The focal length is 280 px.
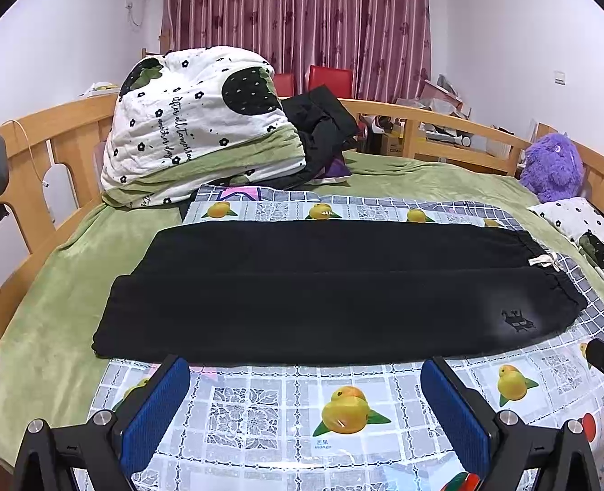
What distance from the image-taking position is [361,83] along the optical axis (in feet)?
7.066

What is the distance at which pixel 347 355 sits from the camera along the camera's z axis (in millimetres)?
332

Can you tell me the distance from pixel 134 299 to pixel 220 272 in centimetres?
15.9

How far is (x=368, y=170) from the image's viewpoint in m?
0.994

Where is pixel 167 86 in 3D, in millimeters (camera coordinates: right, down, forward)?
(-422, -521, 709)

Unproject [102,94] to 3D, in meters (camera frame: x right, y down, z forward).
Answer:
(-0.674, -0.544, 0.669)

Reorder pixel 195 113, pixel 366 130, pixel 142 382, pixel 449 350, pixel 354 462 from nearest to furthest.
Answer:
pixel 354 462 → pixel 142 382 → pixel 449 350 → pixel 195 113 → pixel 366 130

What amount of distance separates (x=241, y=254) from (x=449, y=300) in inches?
15.01

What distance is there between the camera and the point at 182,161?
715mm

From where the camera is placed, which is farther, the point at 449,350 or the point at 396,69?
the point at 396,69

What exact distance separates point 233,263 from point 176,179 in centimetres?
39.0

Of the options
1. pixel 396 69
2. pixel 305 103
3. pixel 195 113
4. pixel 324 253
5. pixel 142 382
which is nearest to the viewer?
pixel 142 382

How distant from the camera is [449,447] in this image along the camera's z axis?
219 millimetres

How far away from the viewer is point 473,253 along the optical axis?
21.05 inches

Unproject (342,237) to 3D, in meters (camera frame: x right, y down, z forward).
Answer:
(0.083, -0.017, 0.575)

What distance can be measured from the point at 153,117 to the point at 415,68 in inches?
95.27

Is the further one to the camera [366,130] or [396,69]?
[396,69]

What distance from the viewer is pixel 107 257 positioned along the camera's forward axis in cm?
52.8

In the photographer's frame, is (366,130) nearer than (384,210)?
No

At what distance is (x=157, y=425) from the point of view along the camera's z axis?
2.74 inches

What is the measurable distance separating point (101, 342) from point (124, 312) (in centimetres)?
6.3

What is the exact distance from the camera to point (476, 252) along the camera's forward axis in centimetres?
53.7

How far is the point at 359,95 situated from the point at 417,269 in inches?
88.27
